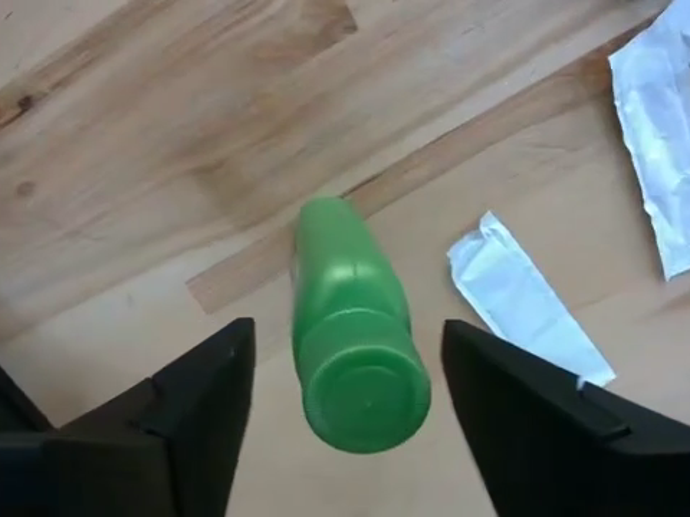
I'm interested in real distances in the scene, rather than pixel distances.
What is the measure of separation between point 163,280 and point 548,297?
148 mm

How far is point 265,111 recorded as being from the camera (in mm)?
155

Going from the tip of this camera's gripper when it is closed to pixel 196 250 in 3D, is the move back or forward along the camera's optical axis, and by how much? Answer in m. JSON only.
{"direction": "forward", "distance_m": 0.057}

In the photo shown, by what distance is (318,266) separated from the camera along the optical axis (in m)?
0.098

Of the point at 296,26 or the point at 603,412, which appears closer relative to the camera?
the point at 603,412

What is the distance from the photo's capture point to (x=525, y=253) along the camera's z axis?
0.596 ft

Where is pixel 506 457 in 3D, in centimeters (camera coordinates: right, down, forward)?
(2.6, 3.3, 7.9)

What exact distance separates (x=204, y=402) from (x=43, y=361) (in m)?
0.145

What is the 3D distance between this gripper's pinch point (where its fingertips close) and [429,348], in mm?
88

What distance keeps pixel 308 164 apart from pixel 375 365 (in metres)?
0.101

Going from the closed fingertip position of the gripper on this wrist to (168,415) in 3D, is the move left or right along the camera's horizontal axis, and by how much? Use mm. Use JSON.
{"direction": "left", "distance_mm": 24}

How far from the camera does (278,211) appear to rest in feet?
0.544

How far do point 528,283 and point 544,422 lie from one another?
0.408 ft

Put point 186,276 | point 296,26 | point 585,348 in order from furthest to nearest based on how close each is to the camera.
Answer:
point 585,348 > point 186,276 > point 296,26

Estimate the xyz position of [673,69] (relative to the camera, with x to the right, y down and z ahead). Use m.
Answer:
(0.109, -0.063, 0.165)

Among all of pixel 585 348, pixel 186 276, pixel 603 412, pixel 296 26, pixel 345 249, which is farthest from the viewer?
pixel 585 348

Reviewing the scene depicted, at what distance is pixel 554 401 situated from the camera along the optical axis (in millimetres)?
69

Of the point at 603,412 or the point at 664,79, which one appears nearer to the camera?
the point at 603,412

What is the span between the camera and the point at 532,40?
159mm

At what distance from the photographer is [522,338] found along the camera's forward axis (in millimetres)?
192

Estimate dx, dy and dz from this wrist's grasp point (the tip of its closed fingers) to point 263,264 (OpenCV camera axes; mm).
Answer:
(-31, -18, 61)

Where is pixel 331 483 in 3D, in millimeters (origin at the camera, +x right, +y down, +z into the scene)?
(-6, 100, 206)

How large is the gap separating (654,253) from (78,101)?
0.709 ft

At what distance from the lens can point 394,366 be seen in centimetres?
7.6

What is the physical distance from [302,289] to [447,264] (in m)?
0.094

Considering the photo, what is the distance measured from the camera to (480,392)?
8.6 centimetres

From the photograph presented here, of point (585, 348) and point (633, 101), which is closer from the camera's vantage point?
point (633, 101)
